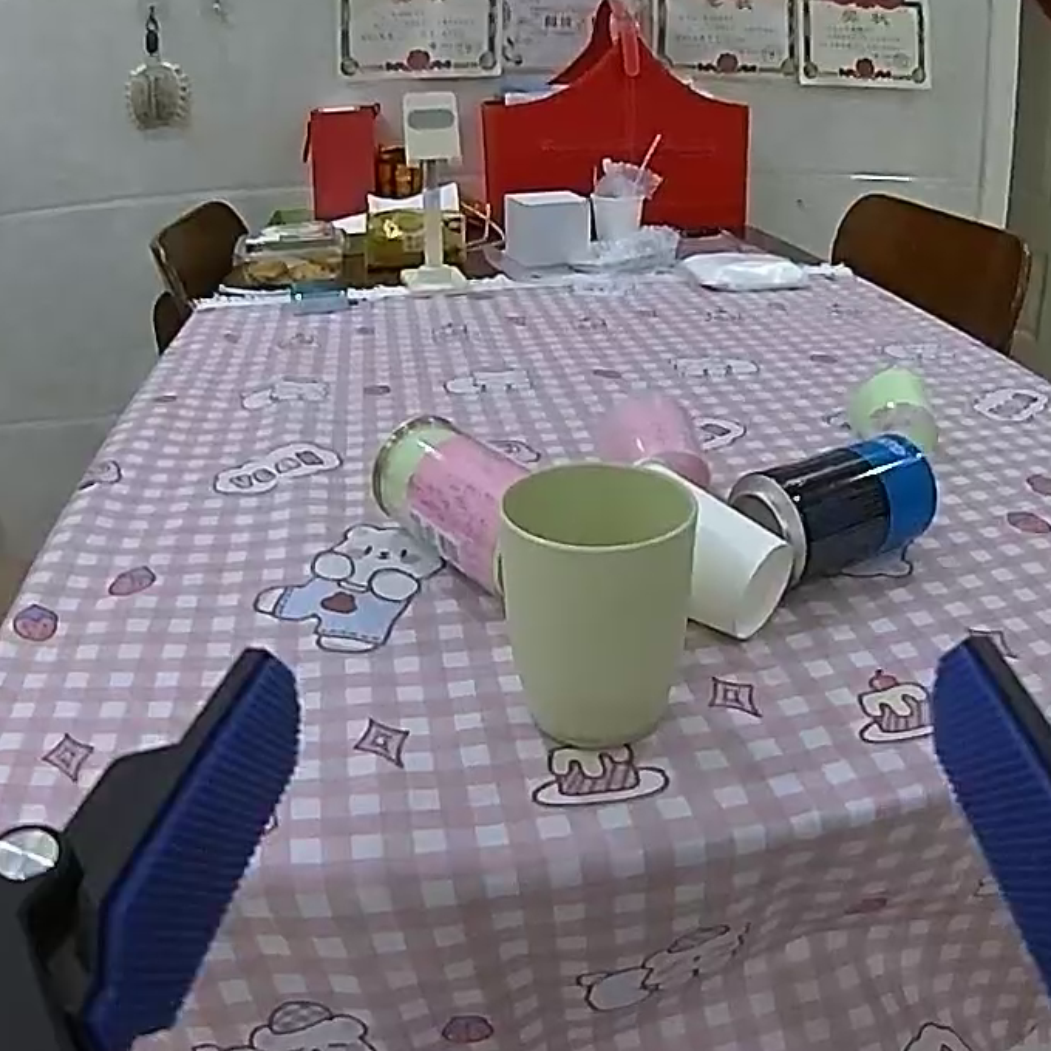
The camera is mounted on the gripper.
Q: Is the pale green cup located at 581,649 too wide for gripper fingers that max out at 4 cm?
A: Yes
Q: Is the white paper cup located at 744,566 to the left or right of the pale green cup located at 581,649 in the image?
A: right
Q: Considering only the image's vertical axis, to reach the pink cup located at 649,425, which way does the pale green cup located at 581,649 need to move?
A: up
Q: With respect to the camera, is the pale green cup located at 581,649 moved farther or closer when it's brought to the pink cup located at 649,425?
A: farther
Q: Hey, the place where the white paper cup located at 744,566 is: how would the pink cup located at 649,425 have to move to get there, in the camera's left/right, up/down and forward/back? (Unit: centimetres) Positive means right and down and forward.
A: +4.0, +6.4, -14.3
